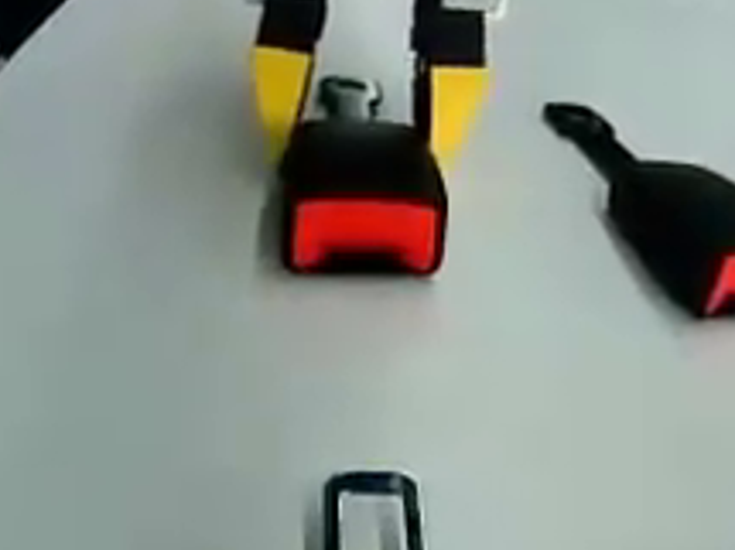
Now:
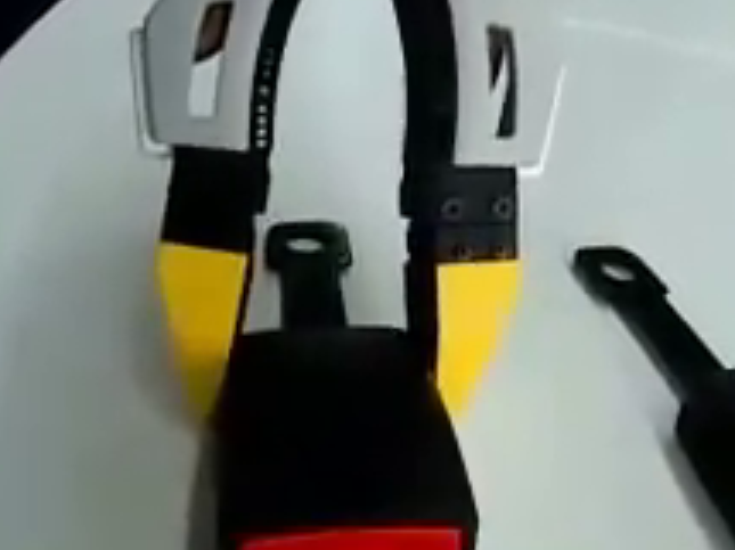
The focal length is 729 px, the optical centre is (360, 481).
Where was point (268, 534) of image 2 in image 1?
[314, 200]
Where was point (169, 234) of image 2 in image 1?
[260, 41]
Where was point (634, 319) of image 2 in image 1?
[585, 147]
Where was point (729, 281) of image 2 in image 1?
[673, 138]
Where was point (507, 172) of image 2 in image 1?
[478, 14]
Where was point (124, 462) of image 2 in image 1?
[210, 207]
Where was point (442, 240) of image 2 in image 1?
[436, 57]
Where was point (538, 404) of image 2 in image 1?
[505, 189]
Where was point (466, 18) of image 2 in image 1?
out of view
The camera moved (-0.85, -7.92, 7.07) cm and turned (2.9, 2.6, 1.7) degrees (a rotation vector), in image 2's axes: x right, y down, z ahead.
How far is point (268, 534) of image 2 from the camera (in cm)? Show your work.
Match in image 1: (314, 200)
Lens distortion: too large to triangulate
Estimated depth ≈ 12.9 cm
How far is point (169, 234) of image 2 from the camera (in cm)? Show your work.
Match in image 1: (260, 41)
Lens distortion: too large to triangulate
Estimated depth ≈ 14.7 cm
